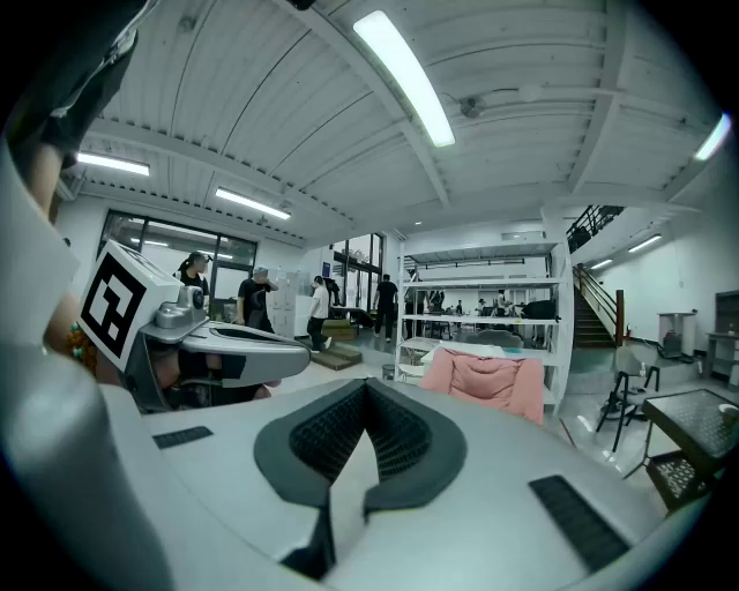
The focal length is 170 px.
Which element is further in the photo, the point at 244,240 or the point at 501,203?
the point at 244,240

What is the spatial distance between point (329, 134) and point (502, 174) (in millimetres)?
2288

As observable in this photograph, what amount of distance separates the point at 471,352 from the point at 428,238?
4789mm

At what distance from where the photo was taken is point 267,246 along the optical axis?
398.7 centimetres

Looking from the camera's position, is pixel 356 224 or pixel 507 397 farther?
pixel 356 224

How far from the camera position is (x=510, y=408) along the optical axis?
64.1 cm

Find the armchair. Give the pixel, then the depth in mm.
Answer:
(485, 379), 816 mm

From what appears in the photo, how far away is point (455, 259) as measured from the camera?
8.106 feet

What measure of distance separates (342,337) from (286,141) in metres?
3.862

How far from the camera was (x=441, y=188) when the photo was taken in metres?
2.093

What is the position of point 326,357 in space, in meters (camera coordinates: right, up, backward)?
(-0.821, -1.274, -3.233)

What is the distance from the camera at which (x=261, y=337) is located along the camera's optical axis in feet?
0.521

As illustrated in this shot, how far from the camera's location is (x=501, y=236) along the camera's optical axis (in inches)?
166.00

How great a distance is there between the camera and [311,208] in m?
2.735

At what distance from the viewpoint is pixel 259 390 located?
0.146 m

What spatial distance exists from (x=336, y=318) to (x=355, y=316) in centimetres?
56.8

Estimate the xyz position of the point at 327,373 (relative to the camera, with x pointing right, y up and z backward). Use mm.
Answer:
(-690, -1374, -2743)

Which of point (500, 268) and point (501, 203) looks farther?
point (500, 268)
